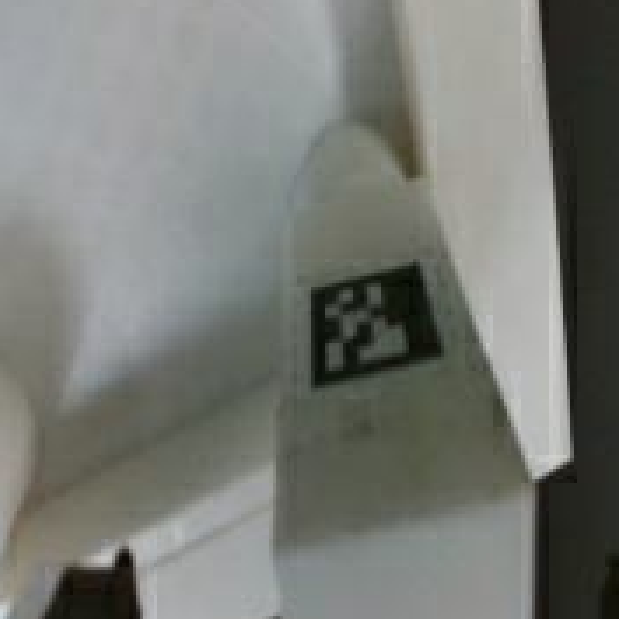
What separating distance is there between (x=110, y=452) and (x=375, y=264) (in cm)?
10.0

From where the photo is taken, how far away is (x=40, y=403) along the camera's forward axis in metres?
0.16

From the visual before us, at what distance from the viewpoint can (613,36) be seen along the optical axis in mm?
144

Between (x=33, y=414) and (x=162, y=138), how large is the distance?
0.06 meters

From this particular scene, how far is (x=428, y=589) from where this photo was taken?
68 mm

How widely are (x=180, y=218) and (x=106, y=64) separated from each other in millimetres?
28

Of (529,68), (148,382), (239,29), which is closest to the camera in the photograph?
(529,68)

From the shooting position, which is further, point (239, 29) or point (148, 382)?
point (148, 382)

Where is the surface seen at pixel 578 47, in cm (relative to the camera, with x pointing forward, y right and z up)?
(14.5, 7.2, 3.9)

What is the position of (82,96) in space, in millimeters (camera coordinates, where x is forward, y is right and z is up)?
(141, -57, 30)

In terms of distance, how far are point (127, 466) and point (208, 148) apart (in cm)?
5.9

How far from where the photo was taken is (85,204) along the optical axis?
14.8cm

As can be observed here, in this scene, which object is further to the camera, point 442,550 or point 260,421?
point 260,421

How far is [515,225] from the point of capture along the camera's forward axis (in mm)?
126

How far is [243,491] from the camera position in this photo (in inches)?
5.80

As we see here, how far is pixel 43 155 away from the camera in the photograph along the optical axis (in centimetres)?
14.5

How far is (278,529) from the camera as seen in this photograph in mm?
68

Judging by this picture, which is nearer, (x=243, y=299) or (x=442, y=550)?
(x=442, y=550)

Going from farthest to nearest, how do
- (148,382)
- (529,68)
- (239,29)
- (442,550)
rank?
(148,382), (239,29), (529,68), (442,550)

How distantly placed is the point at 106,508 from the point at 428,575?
0.381 ft

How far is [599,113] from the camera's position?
149 mm

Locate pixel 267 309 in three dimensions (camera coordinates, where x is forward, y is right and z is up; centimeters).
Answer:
(15.7, -1.2, 0.0)

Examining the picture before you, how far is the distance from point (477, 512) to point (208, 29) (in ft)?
0.33
